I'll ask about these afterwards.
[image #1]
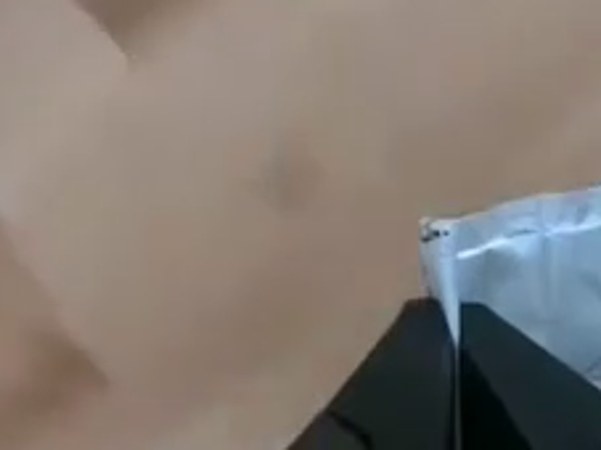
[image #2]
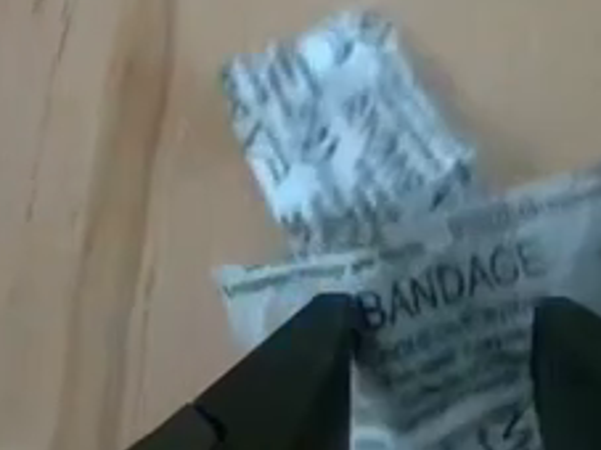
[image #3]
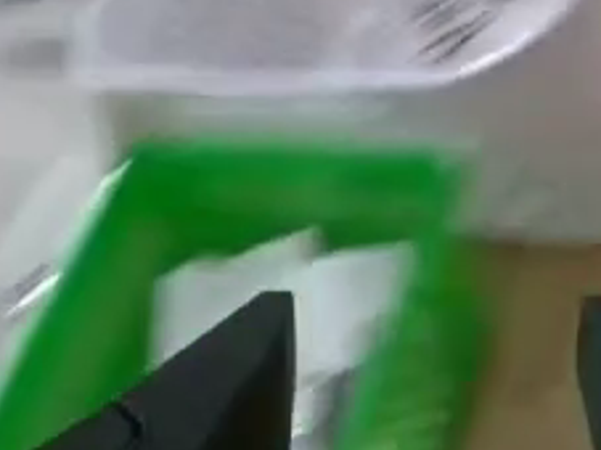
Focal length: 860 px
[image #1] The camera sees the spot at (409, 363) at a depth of 8 centimetres.
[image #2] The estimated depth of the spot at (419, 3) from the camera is 13 centimetres.
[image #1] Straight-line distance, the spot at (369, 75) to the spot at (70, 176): 6 centimetres.
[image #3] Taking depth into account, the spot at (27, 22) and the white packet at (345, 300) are 16 centimetres apart.
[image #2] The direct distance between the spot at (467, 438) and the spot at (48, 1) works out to 10 centimetres.
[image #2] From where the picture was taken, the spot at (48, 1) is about 15 centimetres away.
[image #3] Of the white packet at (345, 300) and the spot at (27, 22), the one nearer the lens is the white packet at (345, 300).
